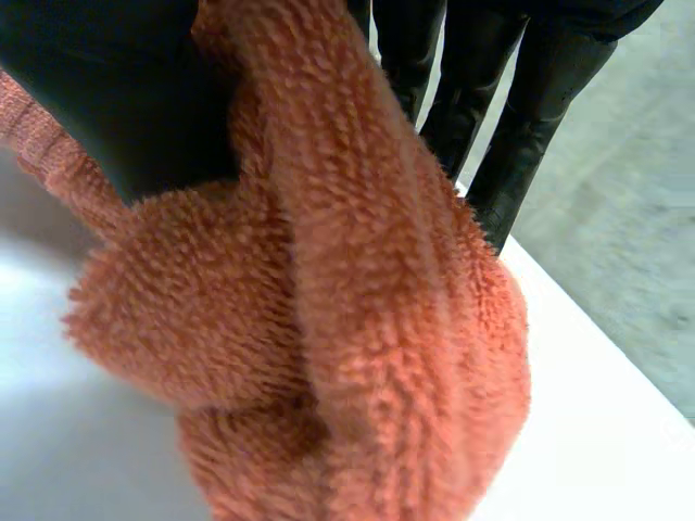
In the actual world, the point at (x=596, y=422) is how far from the point at (x=648, y=38)? Give it in centimeters. A rough figure will do. Answer in a sentence.
Answer: distance from the point at (x=596, y=422) to the point at (x=648, y=38) is roughly 51 centimetres
distance camera the point at (x=592, y=333)
Give it in centimeters. A rough figure will do. Answer in a sentence.
Answer: In this image, the depth of the point at (x=592, y=333) is roughly 50 centimetres.
Give me the depth of the point at (x=689, y=365). Give it in centimeters. A rough figure will do. Tell me briefly.
Answer: The point at (x=689, y=365) is at a depth of 50 centimetres.
Which object lies further away from the lens, the point at (x=648, y=38) or the point at (x=596, y=422)? Answer in a sentence.
Answer: Of the point at (x=648, y=38) and the point at (x=596, y=422), the one farther from the camera is the point at (x=648, y=38).
How far is the point at (x=672, y=305) from where the picture was taken? Give it in centimeters. A rough figure will do. Answer in a sentence.
Answer: Looking through the camera, the point at (x=672, y=305) is about 51 centimetres away.
